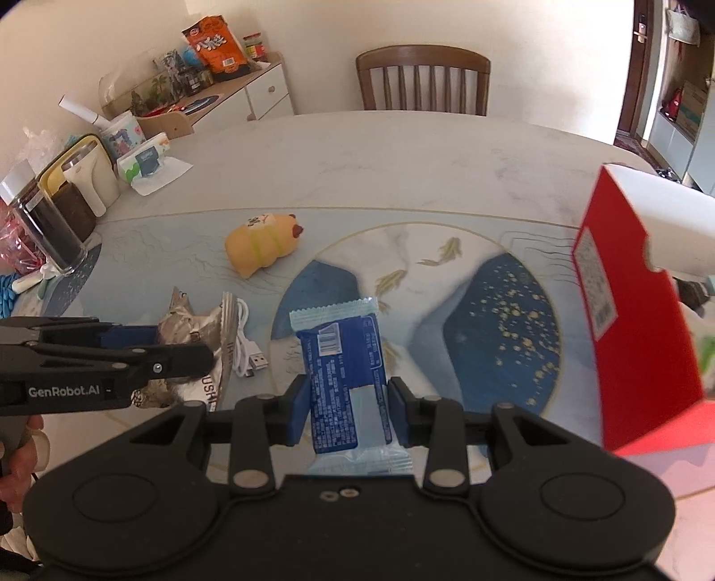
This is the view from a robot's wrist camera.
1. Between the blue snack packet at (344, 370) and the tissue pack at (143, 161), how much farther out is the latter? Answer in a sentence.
The range offset of the tissue pack at (143, 161) beyond the blue snack packet at (344, 370) is 348 mm.
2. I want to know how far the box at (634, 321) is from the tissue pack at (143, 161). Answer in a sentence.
The direct distance between the box at (634, 321) and the tissue pack at (143, 161) works out to 731 mm.
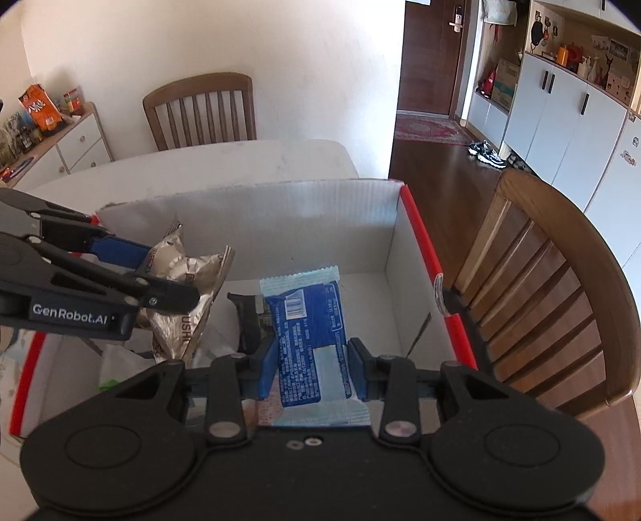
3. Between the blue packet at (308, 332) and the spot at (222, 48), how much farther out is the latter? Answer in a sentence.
The range offset of the spot at (222, 48) beyond the blue packet at (308, 332) is 680 mm.
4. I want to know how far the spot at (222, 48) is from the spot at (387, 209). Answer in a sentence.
The direct distance between the spot at (222, 48) and the spot at (387, 209) works out to 1056 mm.
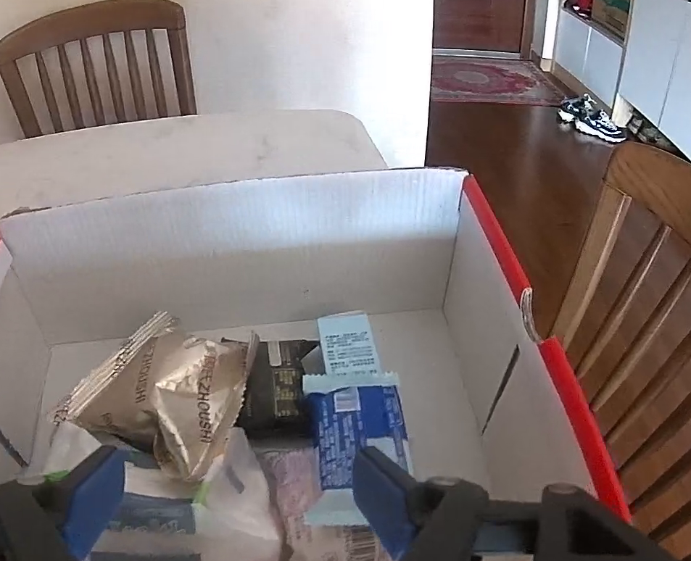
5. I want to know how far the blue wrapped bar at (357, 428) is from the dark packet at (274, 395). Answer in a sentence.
The direct distance between the blue wrapped bar at (357, 428) and the dark packet at (274, 395) works out to 60 mm.
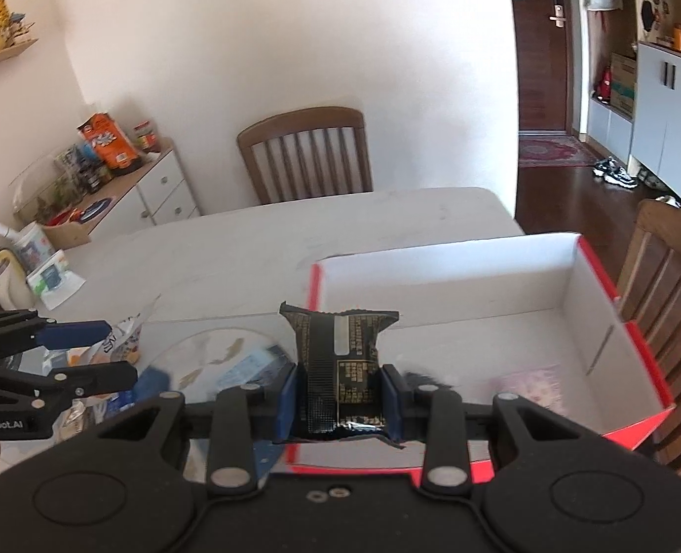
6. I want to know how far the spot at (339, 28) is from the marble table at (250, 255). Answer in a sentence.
The direct distance between the spot at (339, 28) and the marble table at (250, 255) works out to 877 mm.
